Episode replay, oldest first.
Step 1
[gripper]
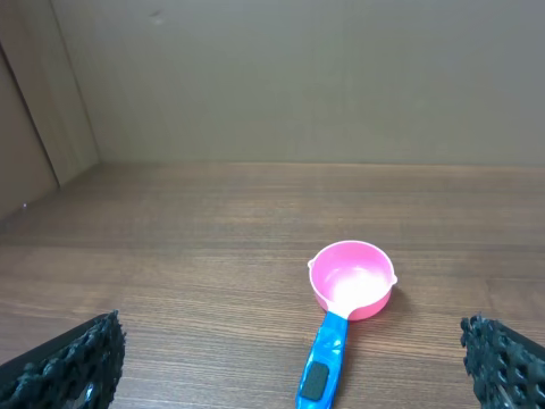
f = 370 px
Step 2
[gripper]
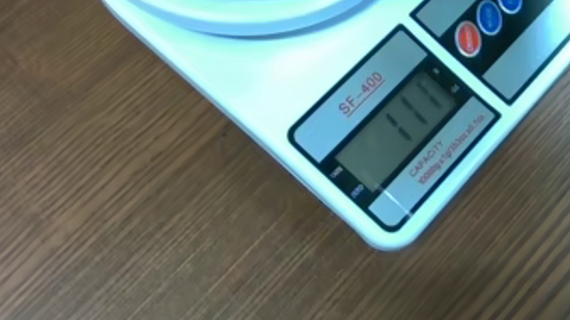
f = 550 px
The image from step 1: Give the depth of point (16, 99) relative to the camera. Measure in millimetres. Approximately 560 mm
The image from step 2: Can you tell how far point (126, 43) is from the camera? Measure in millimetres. Approximately 256 mm
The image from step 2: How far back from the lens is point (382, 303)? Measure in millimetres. Approximately 206 mm
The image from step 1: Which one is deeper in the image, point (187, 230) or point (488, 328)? Point (187, 230)
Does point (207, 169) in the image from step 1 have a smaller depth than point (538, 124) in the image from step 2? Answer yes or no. No
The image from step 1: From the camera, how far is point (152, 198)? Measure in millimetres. Approximately 560 mm
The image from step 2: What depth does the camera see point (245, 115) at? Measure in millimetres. Approximately 215 mm
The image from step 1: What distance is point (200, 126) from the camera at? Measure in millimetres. Approximately 646 mm
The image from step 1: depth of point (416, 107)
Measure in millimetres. Approximately 547 mm
